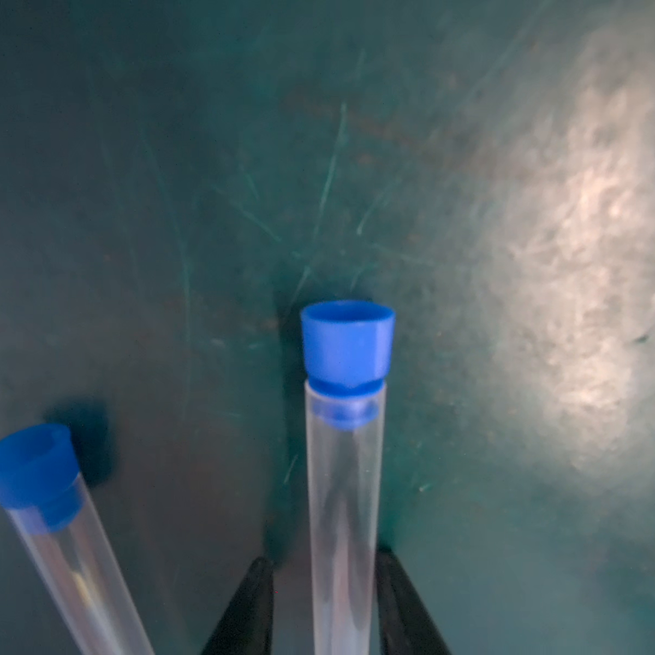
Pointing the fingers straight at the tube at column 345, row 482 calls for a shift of 0.4 centimetres right and 3.3 centimetres up.
